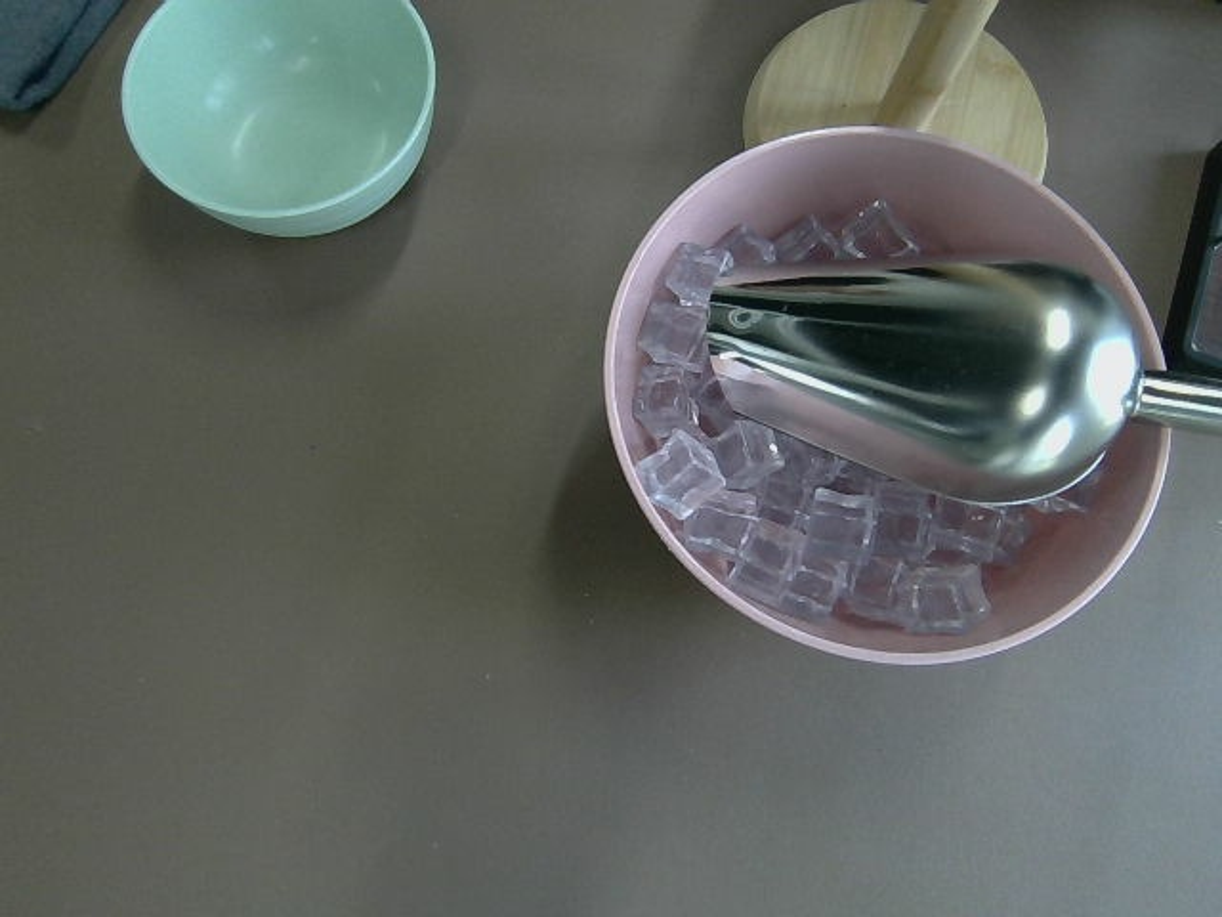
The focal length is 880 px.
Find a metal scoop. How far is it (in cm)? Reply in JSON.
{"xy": [982, 383], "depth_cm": 29.4}
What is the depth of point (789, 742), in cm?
36.7
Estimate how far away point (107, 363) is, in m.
0.404
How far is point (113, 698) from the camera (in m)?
0.366
